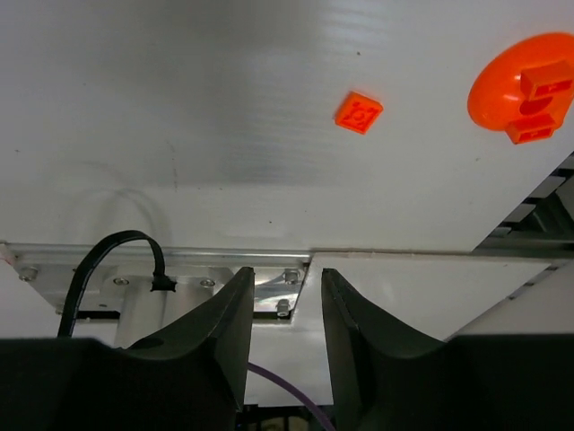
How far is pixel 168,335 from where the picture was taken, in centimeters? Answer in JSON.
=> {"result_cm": 7.7}
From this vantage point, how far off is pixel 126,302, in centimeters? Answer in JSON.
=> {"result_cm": 23.3}
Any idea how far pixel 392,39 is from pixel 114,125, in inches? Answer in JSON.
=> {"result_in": 4.9}
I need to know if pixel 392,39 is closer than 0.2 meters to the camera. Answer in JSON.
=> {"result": true}
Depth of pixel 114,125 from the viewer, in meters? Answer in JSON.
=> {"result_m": 0.159}
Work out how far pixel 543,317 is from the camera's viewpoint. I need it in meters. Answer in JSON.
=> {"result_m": 0.296}
